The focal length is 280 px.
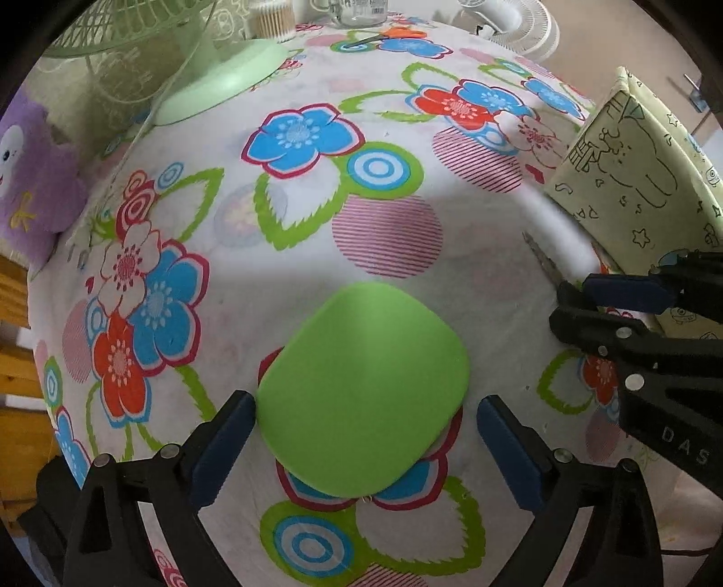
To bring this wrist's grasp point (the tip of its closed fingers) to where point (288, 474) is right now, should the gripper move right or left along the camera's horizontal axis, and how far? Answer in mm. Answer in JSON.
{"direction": "left", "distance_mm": 34}

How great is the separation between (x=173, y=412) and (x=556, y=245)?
0.234 m

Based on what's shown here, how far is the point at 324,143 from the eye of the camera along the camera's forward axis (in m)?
0.154

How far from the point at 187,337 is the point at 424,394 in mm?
119

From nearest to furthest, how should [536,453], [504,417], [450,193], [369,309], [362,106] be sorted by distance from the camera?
[536,453] < [504,417] < [369,309] < [450,193] < [362,106]

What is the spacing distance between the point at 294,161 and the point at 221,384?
13.5 centimetres

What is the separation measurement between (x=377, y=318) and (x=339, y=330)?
1.7 cm

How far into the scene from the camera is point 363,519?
101 millimetres

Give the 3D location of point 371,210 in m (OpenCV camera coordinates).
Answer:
(0.004, -0.055, 0.139)

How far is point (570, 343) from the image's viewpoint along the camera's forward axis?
0.362 feet

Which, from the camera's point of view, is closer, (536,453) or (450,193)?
(536,453)

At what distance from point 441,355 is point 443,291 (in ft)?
0.104

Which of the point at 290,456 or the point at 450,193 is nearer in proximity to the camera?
the point at 290,456

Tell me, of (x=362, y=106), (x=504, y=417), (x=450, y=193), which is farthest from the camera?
(x=362, y=106)

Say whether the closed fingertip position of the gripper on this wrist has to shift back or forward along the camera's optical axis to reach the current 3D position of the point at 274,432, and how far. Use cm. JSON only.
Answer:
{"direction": "back", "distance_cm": 2.4}

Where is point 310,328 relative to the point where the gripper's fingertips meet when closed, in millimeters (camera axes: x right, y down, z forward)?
(-23, -29, -13)

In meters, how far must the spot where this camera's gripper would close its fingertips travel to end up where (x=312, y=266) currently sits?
0.063

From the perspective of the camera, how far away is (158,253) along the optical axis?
0.451ft

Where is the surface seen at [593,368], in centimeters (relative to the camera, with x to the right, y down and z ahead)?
(12.8, 3.0, 11.4)

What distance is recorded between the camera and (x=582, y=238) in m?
0.135

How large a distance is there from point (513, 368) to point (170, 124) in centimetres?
35.2

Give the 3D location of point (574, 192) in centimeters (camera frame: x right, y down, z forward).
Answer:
(12.7, -7.5, 12.0)

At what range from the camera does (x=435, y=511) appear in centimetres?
10.1

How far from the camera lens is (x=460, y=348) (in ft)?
0.377

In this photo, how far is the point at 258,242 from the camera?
13.5cm

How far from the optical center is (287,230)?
0.137 metres
